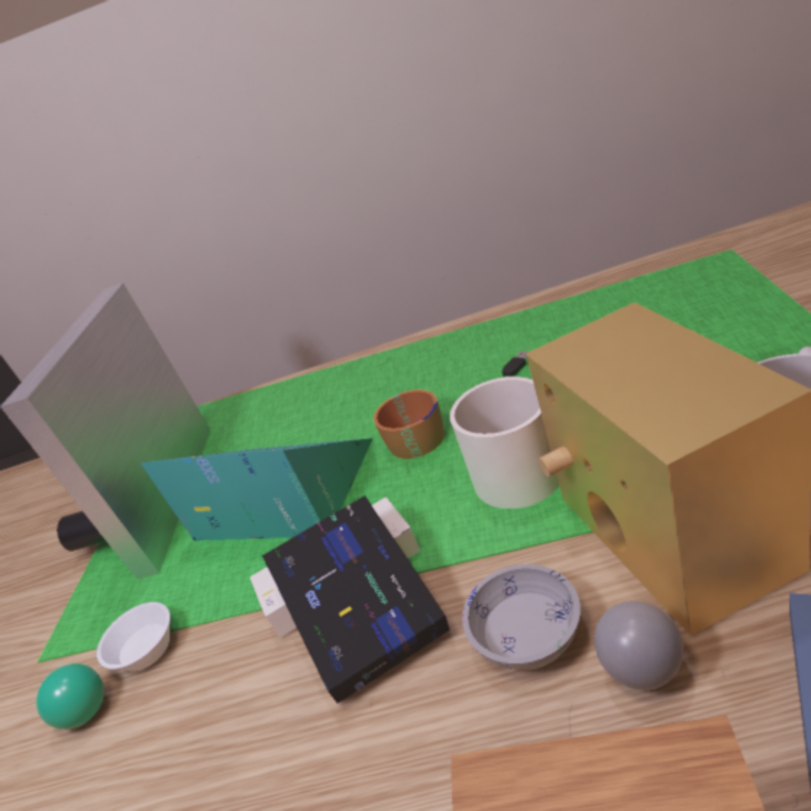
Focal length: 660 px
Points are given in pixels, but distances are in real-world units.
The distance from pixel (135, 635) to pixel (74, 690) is 6.5 cm.
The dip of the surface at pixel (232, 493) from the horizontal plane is 90 deg.
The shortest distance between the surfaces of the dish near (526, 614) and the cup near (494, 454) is 6.9 cm.
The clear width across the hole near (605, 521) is 4.0 cm.
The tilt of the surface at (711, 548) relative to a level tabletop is 90 deg.
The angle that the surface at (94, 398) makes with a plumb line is 0 deg.
